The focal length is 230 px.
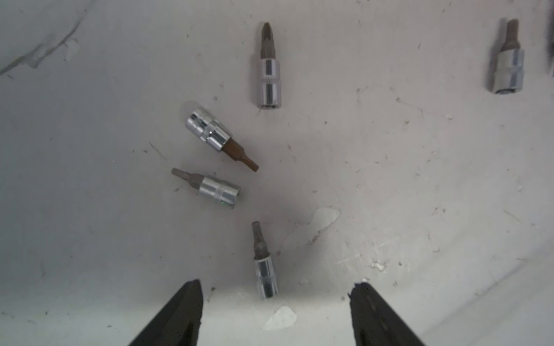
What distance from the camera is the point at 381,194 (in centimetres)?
12.3

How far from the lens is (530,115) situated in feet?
0.395

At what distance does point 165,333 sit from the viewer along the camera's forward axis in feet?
0.232

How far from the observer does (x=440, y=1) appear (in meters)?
0.114

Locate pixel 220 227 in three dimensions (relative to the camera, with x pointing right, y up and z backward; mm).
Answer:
(-29, -26, -123)

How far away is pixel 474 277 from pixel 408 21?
5.15 inches

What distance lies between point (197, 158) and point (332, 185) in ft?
0.228

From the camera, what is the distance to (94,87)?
0.375 feet

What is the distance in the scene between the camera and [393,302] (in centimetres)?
12.8

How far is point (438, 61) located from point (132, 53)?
15.2cm

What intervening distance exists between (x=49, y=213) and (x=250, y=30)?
131mm

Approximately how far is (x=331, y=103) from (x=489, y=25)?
0.292 ft

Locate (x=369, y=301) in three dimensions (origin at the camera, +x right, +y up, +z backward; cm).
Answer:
(3.2, -4.2, -8.4)

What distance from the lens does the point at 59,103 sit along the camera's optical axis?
0.115m

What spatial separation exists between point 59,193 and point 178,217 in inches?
2.35

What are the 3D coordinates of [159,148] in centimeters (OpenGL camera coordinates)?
(-5.9, 1.2, -11.8)

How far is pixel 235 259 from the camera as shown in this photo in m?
0.124

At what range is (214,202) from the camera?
0.121 m
